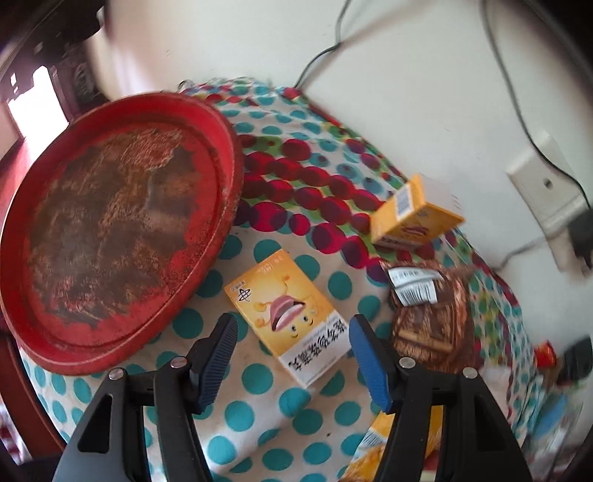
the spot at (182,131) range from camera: 0.228 m
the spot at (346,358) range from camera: 0.174 m
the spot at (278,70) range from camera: 0.273 m
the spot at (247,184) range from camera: 0.217 m
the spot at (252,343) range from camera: 0.165 m
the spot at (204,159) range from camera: 0.217 m
